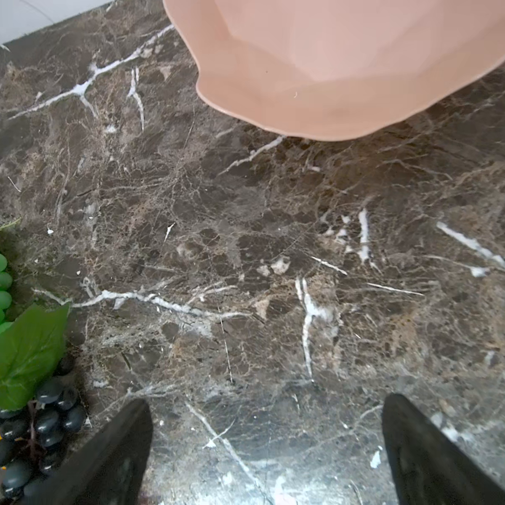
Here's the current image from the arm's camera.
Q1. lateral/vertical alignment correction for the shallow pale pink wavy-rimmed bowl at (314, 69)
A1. Move 4.5 cm right and 10.9 cm up to align with the shallow pale pink wavy-rimmed bowl.

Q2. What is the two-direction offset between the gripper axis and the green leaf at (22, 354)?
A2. The alignment correction needed for the green leaf at (22, 354) in the end effector's frame is 17.2 cm left and 6.5 cm down.

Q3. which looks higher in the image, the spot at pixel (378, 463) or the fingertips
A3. The fingertips are higher in the image.

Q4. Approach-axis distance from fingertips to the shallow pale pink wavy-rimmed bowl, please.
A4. Around 23.4 cm to go.

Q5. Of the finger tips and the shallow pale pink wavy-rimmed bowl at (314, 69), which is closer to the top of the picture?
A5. The shallow pale pink wavy-rimmed bowl at (314, 69) is nearer the top of the picture than the finger tips.

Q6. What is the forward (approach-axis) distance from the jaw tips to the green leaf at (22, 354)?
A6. 8.8 cm from the fingertips.

